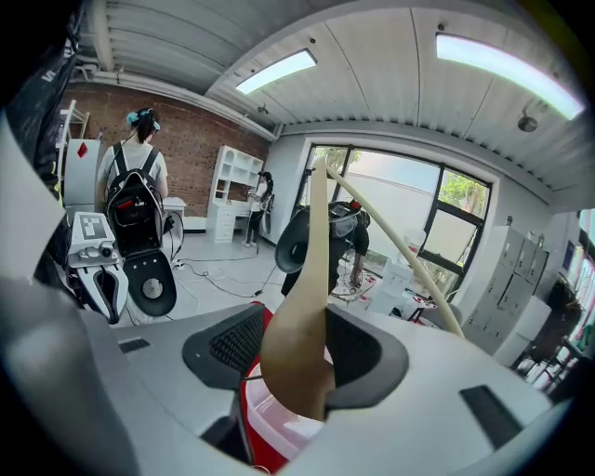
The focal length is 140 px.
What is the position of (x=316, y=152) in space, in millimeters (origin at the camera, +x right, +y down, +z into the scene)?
(496, -1948, 3032)

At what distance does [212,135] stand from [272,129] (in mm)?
1578

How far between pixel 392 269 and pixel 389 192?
1396 mm

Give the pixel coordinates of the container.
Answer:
(280, 423)

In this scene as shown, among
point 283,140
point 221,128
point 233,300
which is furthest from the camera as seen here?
point 283,140

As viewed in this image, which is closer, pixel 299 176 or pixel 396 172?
pixel 396 172

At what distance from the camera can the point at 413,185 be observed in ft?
6.385

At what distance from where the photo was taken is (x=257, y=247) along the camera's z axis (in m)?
3.117

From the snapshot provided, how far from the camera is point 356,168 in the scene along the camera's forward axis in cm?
252.8

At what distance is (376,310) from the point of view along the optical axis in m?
1.756

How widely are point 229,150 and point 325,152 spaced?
2090mm

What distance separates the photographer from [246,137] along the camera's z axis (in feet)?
9.362

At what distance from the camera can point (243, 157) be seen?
2.846 metres

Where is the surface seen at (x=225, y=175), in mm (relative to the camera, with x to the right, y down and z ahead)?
(-1501, -1292, 2712)

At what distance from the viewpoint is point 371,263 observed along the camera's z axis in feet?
8.105

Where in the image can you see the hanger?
[299, 345]

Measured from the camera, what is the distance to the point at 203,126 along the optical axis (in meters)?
2.079

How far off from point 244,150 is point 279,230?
211.9cm

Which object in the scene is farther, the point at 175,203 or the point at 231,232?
the point at 231,232
